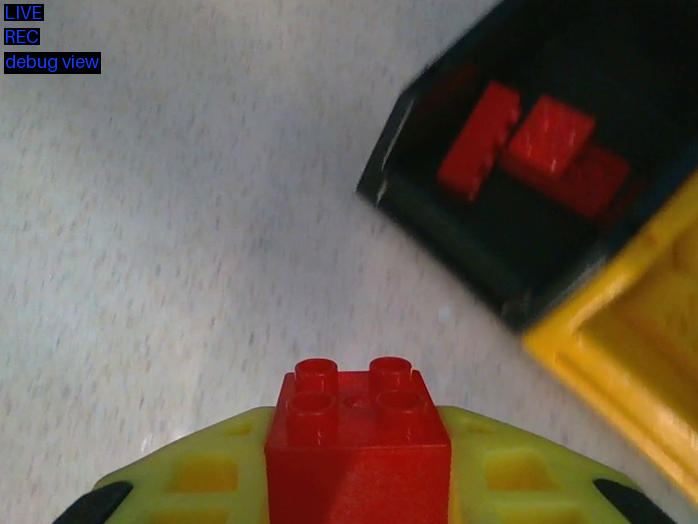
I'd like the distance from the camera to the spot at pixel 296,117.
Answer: I'd say 12.0 inches.
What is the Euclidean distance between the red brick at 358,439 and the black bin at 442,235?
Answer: About 6.9 inches, straight-line.
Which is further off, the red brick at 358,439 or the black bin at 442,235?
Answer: That would be the black bin.
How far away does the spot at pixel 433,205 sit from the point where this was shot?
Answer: It's 9.1 inches away.
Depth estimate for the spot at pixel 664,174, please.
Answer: It's roughly 7.3 inches from the lens.
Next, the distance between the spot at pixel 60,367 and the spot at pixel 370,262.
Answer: Close to 8.2 inches.
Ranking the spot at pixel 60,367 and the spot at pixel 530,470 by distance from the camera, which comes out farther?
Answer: I think the spot at pixel 60,367.
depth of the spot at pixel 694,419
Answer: Estimated at 7.7 inches.
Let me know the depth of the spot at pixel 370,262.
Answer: About 10.8 inches from the camera.
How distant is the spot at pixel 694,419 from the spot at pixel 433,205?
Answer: Around 6.1 inches, point to point.
